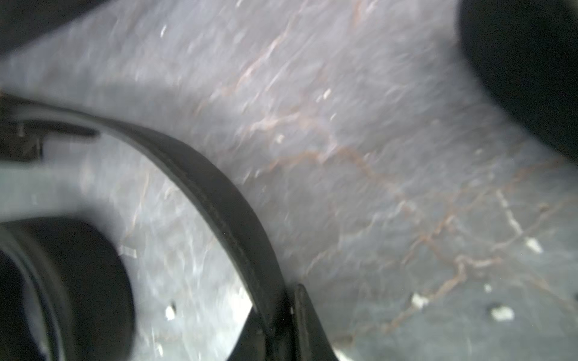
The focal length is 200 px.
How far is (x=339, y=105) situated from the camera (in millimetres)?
80

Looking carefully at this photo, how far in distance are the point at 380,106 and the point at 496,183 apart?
0.134 ft

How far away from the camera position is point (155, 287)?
0.12m

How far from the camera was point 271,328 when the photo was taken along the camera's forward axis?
0.07 metres

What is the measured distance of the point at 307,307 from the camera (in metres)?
0.08

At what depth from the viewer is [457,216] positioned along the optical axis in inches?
2.72

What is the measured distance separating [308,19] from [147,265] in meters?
0.15

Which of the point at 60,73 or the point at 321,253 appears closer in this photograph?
the point at 321,253

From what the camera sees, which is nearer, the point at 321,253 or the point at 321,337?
the point at 321,337

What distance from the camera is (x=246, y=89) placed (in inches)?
3.94

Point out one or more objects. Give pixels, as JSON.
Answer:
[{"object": "single curved strap", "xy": [219, 193]}]

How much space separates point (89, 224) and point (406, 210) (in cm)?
18.3

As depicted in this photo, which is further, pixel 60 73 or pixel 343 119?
pixel 60 73

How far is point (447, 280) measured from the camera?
76 millimetres

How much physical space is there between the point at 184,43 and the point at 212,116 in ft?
0.13

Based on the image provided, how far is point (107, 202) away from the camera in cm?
12.9

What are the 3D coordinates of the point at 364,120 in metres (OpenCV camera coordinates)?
(0.030, -0.021, 0.077)

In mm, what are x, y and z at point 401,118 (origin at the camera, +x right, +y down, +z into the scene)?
(41, -20, 70)
